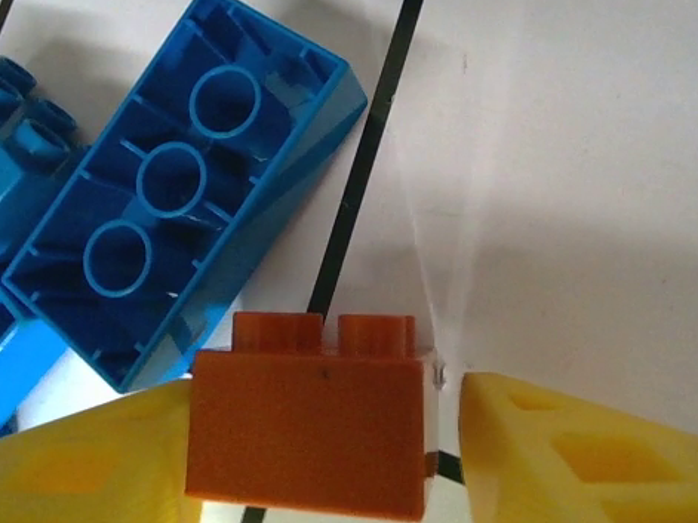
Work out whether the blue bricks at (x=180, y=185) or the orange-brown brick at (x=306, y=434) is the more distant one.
the blue bricks
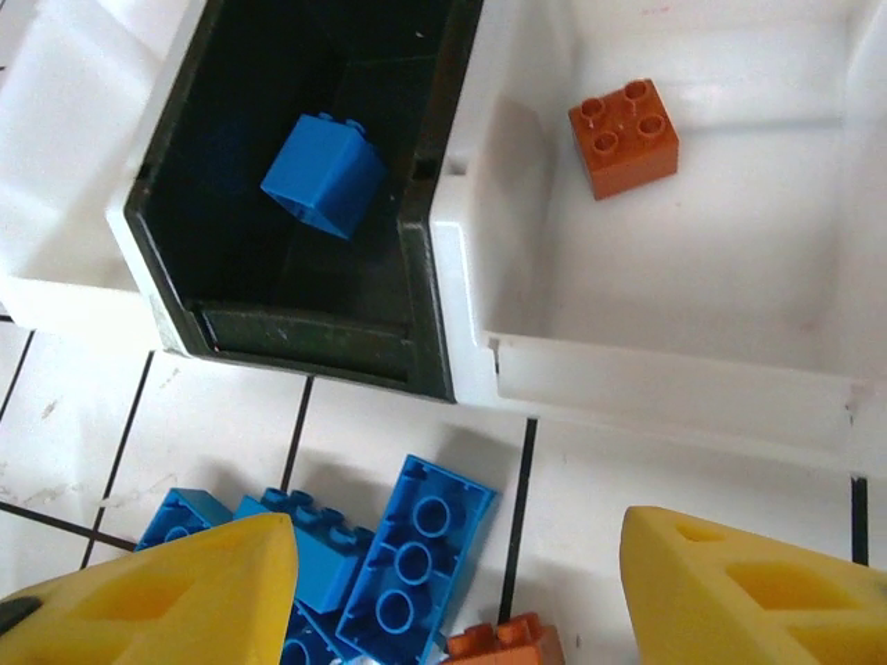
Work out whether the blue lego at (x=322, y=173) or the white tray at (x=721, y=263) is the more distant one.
the blue lego
